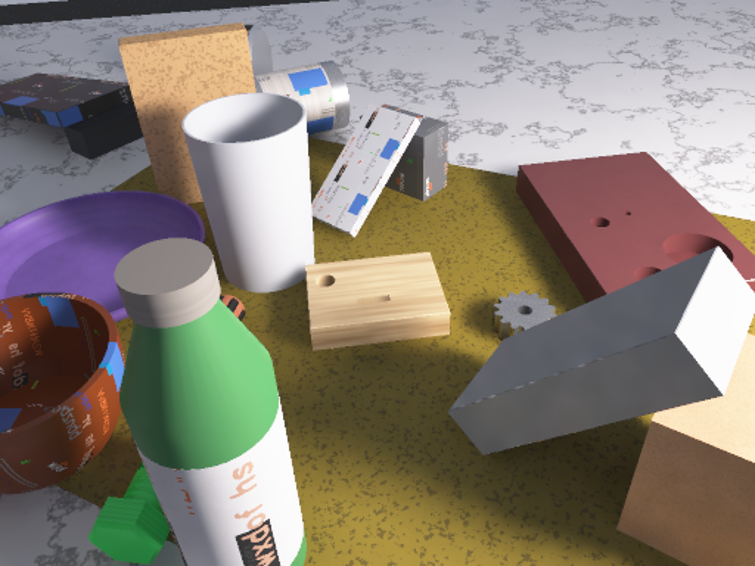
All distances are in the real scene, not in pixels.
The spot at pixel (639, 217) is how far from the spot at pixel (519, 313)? 129mm
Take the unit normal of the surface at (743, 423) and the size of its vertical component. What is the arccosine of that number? 0°
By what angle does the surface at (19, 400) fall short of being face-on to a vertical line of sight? 0°
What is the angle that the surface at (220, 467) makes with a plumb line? 1°
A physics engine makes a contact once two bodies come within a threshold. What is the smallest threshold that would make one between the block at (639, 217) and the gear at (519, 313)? 30mm
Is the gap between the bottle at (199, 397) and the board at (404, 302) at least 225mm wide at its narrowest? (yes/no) no
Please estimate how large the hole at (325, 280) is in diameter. 13mm
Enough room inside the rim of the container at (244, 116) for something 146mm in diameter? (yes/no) no
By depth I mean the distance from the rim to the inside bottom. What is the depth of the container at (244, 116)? 109mm
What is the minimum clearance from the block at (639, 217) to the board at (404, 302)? 95mm
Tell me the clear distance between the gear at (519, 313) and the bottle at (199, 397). 168mm
